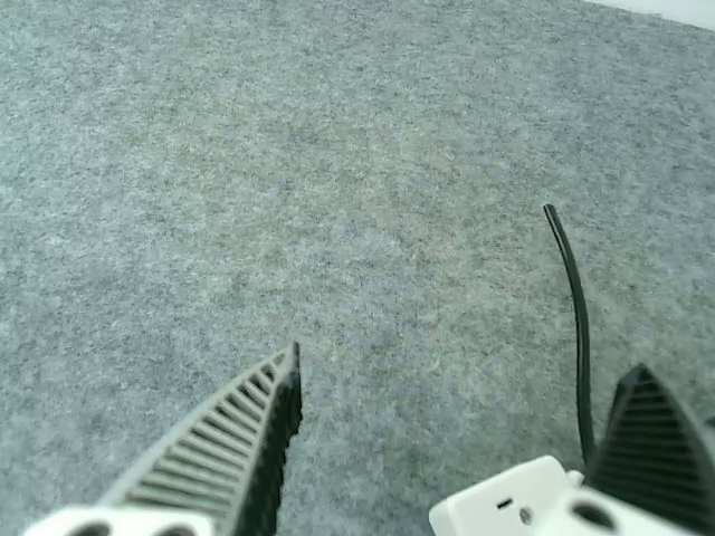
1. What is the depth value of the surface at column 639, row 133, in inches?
Close to 10.7 in.
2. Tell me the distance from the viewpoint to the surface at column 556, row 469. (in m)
Roughly 0.172 m from the viewpoint.
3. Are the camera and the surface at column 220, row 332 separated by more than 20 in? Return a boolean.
False
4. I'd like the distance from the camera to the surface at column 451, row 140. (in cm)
27.0 cm, roughly.
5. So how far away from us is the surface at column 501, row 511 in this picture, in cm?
Somewhere near 16.1 cm.
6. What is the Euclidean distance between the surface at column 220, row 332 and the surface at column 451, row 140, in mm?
That's roughly 155 mm.
